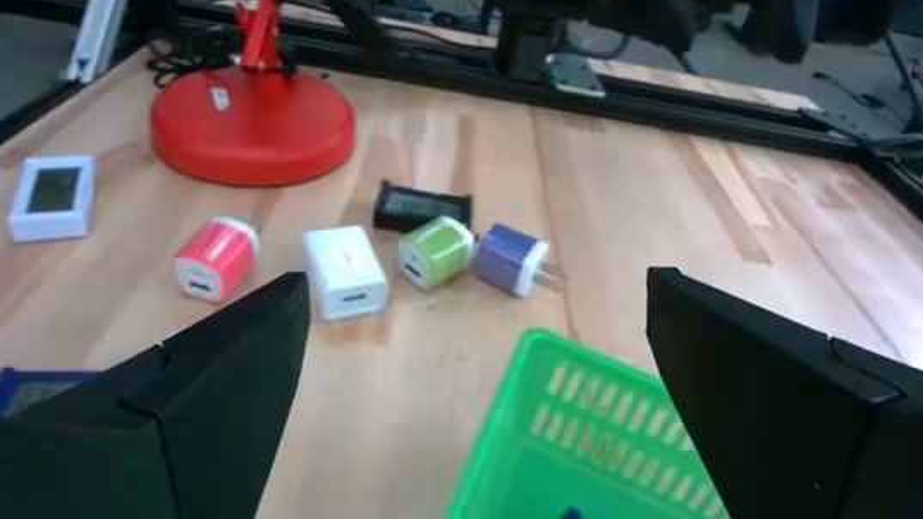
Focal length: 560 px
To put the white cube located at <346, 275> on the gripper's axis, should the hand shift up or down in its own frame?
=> down
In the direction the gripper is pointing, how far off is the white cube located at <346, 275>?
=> 16.2 cm
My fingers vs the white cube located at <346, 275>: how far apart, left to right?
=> 5.8 cm to the left
